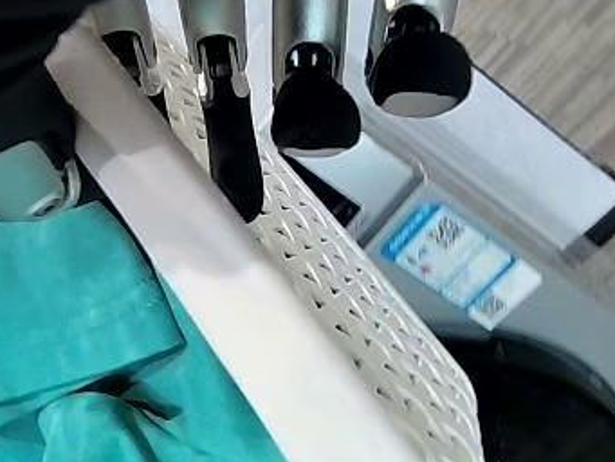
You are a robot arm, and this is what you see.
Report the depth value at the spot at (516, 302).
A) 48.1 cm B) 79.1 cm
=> A)
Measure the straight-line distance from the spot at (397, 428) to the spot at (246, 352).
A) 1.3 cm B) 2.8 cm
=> B)
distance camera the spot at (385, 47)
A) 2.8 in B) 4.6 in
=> B)
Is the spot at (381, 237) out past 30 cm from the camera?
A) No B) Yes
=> B)
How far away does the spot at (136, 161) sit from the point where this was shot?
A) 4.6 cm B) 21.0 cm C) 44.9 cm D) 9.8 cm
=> D)
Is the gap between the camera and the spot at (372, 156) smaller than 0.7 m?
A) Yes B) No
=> A)
